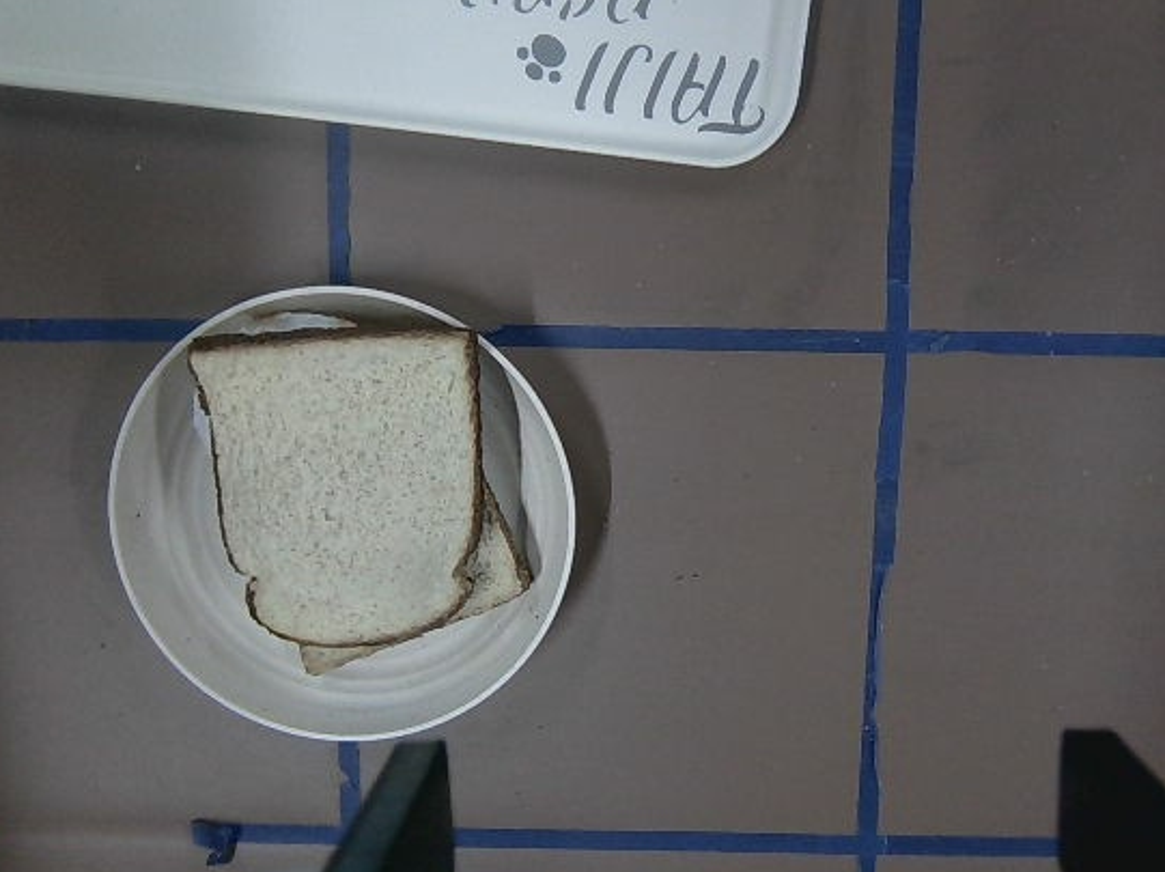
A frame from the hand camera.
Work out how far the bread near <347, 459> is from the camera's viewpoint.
408mm

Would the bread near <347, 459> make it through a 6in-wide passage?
yep

